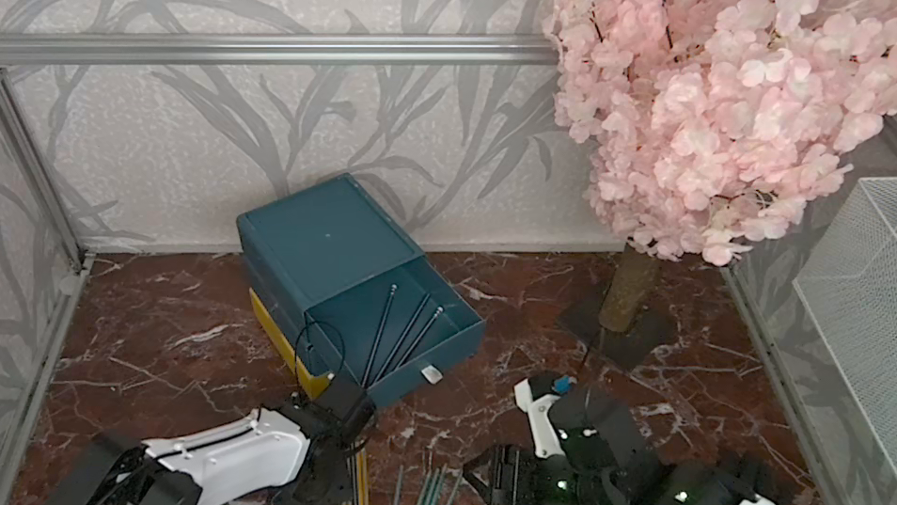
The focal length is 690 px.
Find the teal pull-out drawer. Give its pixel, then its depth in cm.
(390, 331), 92.5 cm
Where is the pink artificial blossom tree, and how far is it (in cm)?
(716, 77), 62.2 cm
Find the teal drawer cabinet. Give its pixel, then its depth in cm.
(306, 246), 93.5 cm
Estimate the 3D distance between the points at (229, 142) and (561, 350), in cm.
62.5
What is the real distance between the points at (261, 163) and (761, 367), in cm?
86.2
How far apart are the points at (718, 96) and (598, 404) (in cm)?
30.1
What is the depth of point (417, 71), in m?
1.011
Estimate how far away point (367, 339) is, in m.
0.902
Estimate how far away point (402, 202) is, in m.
1.206
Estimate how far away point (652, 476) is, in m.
0.608
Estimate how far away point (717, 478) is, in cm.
56.9
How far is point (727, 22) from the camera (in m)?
0.624
